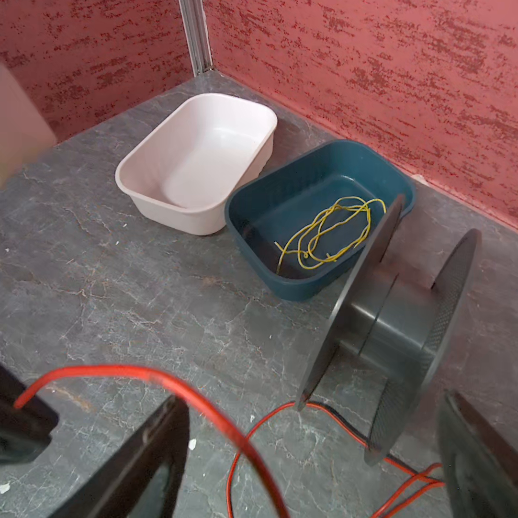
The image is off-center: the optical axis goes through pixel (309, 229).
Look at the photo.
Give me the position of the empty dark spool, taking the gripper's closed fingertip point as the reference, in metres along the camera axes (x right, y up, z backward). (0.069, -0.023, -0.159)
